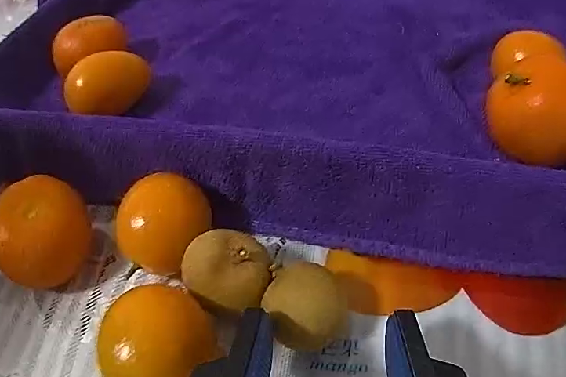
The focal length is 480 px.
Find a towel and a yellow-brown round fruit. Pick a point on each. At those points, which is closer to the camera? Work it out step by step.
Towel: at (321, 64), depth ≈ 22.3 cm
Yellow-brown round fruit: at (308, 309), depth ≈ 12.4 cm
Compare the depths: 12.4 < 22.3
Answer: yellow-brown round fruit
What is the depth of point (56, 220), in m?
0.143
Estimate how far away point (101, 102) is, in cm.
19.1
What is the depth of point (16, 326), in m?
0.144
